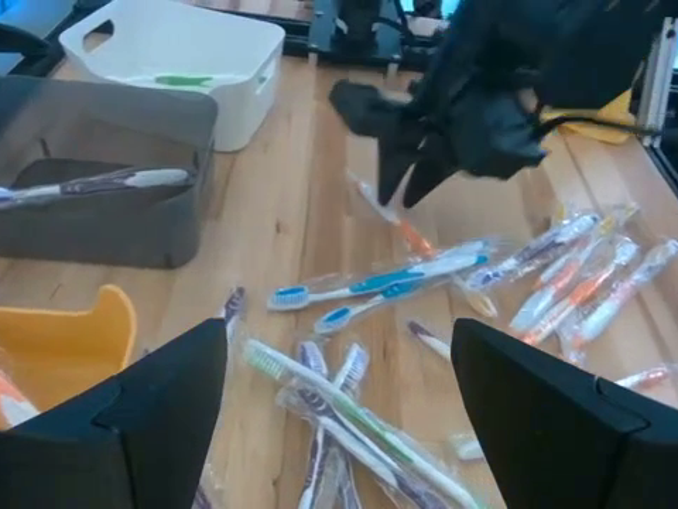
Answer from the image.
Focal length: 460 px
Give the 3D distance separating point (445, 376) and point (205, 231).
Best guess: 23 centimetres.
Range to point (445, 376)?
The camera is 33 centimetres from point (445, 376).
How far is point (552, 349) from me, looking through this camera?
Point (552, 349) sits about 36 centimetres away.
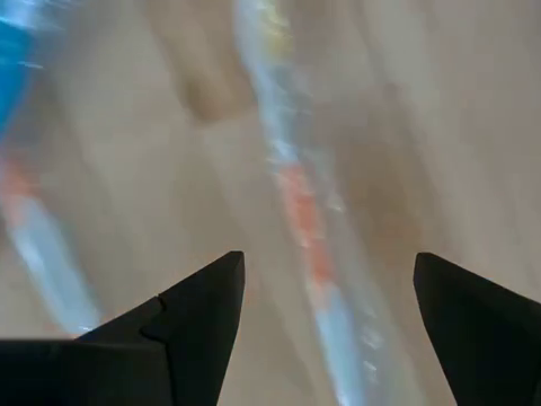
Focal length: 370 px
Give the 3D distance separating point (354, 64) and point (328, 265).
Best guess: 8 centimetres.
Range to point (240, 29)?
The camera is 14 centimetres from point (240, 29).
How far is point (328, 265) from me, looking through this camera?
Point (328, 265) sits about 15 centimetres away.
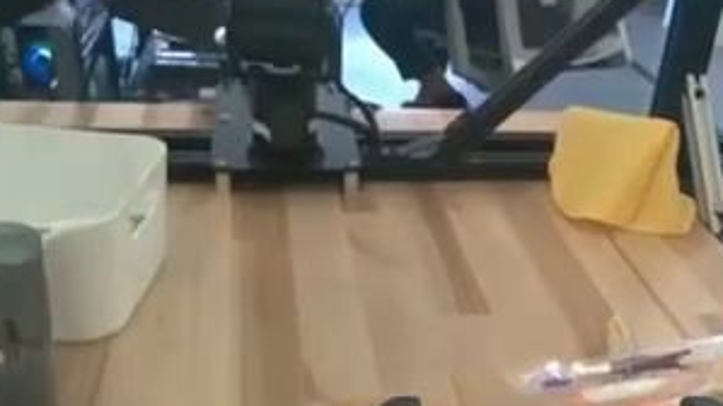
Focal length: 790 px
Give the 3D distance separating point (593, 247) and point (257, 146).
Best guess: 30 centimetres.
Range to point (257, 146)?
The camera is 71 centimetres from point (257, 146).
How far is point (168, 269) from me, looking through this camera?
Point (168, 269) sits about 58 centimetres away.
